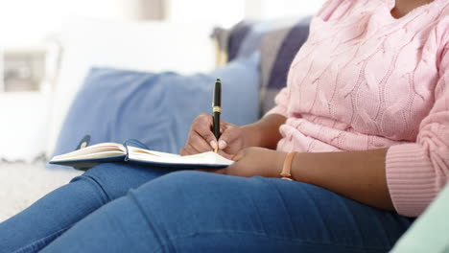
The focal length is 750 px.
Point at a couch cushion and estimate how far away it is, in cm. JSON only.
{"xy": [157, 105], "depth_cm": 180.7}
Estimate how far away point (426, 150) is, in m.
0.994
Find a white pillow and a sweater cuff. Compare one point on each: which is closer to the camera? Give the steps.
White pillow: pixel (125, 55), depth ≈ 208.6 cm
Sweater cuff: pixel (410, 178), depth ≈ 98.8 cm
Comparison: 98.8 < 208.6
Answer: sweater cuff
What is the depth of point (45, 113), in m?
2.039
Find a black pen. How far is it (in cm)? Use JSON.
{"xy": [217, 109], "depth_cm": 125.7}
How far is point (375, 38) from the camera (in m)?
1.181
